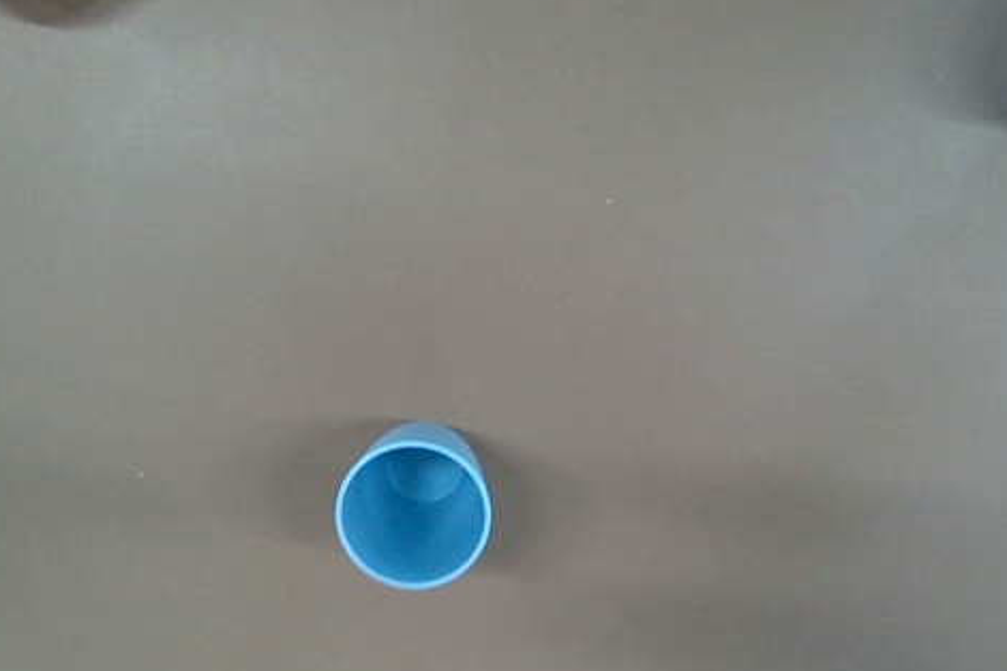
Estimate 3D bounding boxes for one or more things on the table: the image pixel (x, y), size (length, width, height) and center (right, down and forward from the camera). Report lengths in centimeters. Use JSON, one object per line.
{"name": "blue plastic cup", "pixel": [416, 511], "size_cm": [8.4, 7.7, 10.0], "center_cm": [-4.9, 8.5, 46.7]}

